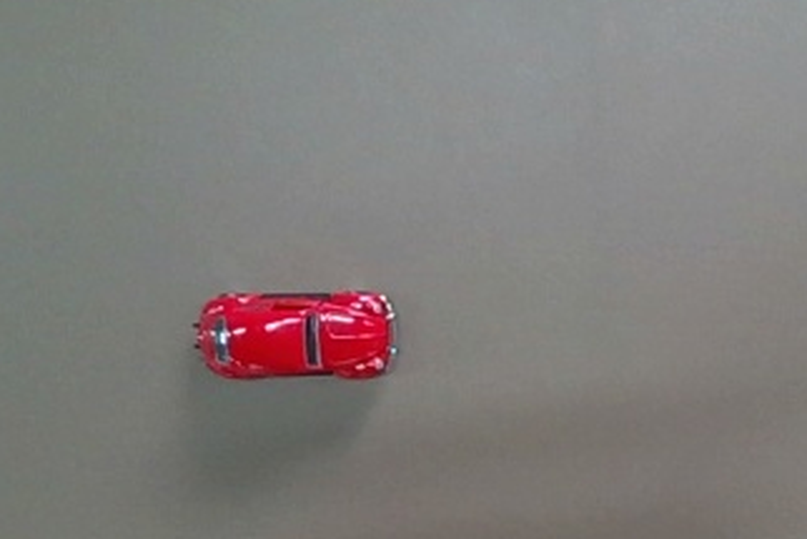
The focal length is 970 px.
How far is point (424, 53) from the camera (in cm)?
52.5
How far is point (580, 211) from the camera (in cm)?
53.9
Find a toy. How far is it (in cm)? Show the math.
Position in the image: (251, 337)
Endpoints: (196, 334), (394, 334)
Apparent size = 394 - 196 = 198 px
Physical size: about 10.3 cm
Depth = focal length * physical size / apparent size = 970 * 10.3 / 198 = 50.5 cm
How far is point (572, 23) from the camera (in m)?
0.522
